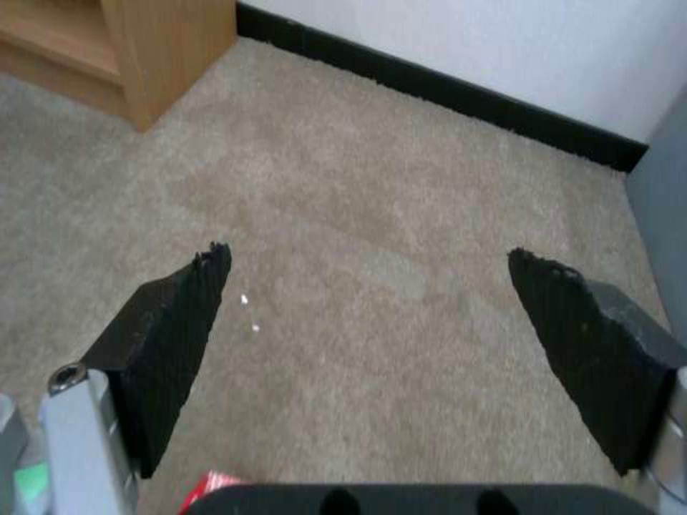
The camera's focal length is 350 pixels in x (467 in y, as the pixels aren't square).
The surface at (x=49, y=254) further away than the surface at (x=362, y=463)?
yes
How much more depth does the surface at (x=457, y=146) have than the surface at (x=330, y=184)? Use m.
Measured from the camera, the surface at (x=457, y=146) sits behind the surface at (x=330, y=184) by 0.111 m.
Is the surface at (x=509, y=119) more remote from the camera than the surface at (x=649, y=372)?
yes
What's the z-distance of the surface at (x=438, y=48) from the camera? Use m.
The camera is separated from the surface at (x=438, y=48) by 0.667 m.
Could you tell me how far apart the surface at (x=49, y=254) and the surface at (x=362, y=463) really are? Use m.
The 3D distance between the surface at (x=49, y=254) and the surface at (x=362, y=463) comes to 0.394 m.
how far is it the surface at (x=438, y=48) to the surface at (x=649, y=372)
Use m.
The 3D distance between the surface at (x=438, y=48) and the surface at (x=649, y=372) comes to 0.684 m.
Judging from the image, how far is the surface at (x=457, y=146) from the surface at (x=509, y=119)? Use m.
Going straight from the surface at (x=457, y=146) to the surface at (x=509, y=119) covers 0.136 m.
